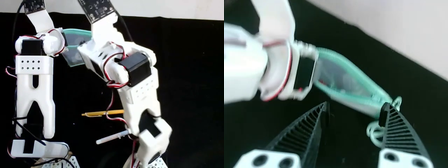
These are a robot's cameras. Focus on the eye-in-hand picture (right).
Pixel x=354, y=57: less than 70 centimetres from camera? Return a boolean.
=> True
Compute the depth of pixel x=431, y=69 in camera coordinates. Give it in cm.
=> Approximately 44.2 centimetres
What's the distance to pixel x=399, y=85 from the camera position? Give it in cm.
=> Approximately 42.3 centimetres
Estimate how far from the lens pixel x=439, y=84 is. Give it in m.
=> Approximately 0.420 metres
